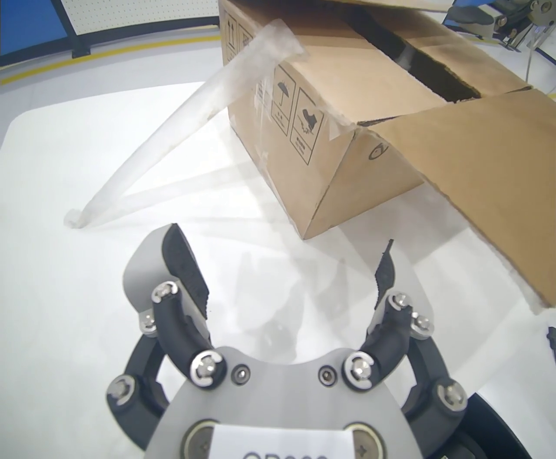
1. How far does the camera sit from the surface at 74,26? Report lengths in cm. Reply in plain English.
The surface at 74,26 lies at roughly 133.3 centimetres from the camera.
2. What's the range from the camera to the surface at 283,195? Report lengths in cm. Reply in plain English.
The estimated depth of the surface at 283,195 from the camera is 25.2 centimetres.
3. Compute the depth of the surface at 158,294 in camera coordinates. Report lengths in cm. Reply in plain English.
The range from the camera to the surface at 158,294 is 7.9 centimetres.
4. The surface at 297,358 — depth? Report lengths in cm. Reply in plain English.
Seen from the camera, the surface at 297,358 lies at a depth of 19.9 centimetres.
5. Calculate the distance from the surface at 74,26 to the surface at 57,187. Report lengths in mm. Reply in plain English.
The actual distance between the surface at 74,26 and the surface at 57,187 is close to 2224 millimetres.
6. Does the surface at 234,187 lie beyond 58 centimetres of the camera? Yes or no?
No.
